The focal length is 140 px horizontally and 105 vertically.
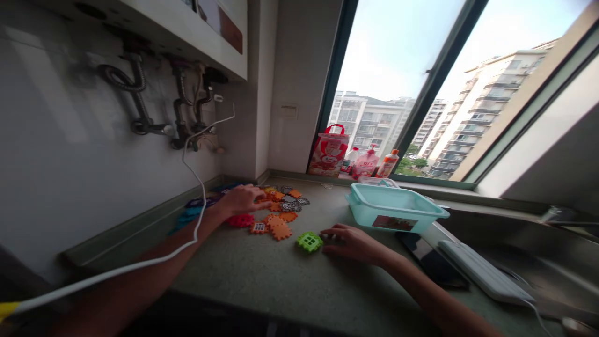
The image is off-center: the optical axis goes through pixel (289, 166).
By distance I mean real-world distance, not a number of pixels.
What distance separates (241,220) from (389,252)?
379 millimetres

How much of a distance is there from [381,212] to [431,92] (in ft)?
2.372

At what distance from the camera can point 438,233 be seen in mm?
432

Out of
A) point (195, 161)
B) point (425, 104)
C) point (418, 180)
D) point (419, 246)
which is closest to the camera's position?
point (419, 246)

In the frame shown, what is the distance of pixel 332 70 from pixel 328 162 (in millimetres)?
540

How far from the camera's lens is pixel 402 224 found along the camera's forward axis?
440 mm

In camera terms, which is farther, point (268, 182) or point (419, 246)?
point (268, 182)

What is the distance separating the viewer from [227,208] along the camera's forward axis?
0.360 metres

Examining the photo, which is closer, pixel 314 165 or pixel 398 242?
pixel 398 242

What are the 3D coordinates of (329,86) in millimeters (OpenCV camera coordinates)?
(185, -497, 675)

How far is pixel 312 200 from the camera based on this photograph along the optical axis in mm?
591

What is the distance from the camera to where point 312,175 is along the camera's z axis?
795 millimetres

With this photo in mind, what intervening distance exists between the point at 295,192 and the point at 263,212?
192mm

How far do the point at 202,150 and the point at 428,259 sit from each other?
30.94 inches

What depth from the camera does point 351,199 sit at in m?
0.497

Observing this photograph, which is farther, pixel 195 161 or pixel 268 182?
pixel 268 182

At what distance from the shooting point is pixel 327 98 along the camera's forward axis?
2.313 feet

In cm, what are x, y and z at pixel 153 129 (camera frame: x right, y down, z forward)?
(-31.1, -11.2, 32.7)

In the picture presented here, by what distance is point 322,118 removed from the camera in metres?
0.749

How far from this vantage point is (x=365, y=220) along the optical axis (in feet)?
1.494

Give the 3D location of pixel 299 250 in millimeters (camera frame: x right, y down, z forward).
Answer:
(23, 276, 357)

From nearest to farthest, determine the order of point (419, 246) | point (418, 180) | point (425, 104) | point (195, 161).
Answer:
point (419, 246), point (195, 161), point (425, 104), point (418, 180)

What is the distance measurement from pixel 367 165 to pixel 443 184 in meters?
0.486
